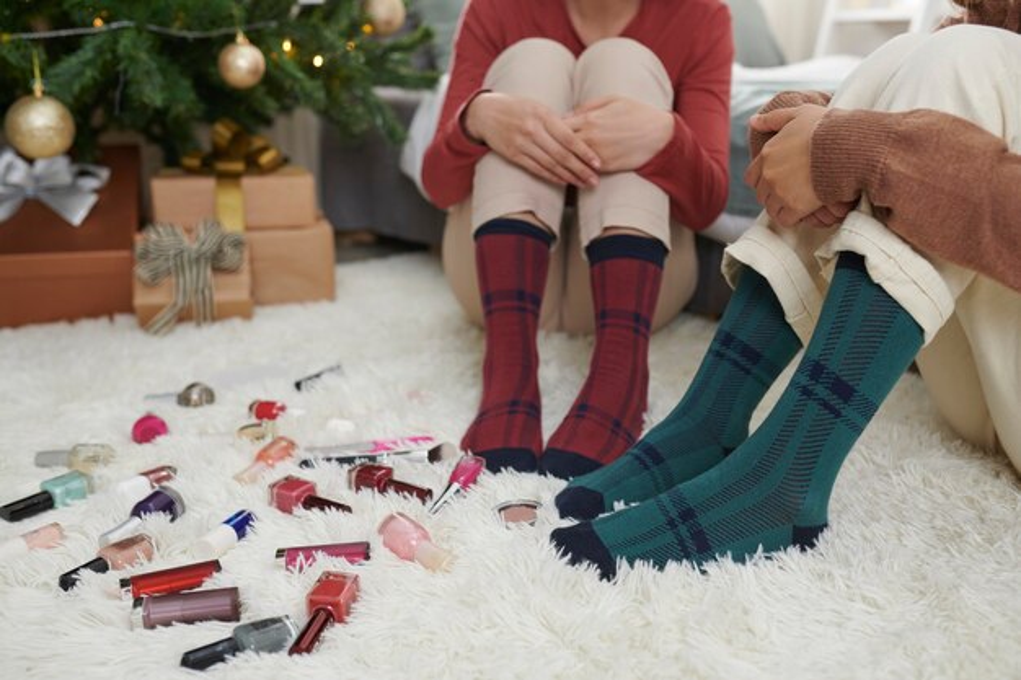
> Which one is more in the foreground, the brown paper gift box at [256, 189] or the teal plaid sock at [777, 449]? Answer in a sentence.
In this photo, of the brown paper gift box at [256, 189] and the teal plaid sock at [777, 449], the one closer to the camera is the teal plaid sock.
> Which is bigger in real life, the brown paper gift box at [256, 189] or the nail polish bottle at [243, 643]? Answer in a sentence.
In the comparison of the brown paper gift box at [256, 189] and the nail polish bottle at [243, 643], the larger is the brown paper gift box.
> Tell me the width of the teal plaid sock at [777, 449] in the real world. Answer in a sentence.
A grasp on the teal plaid sock at [777, 449] requires a jaw opening of about 0.09 meters.
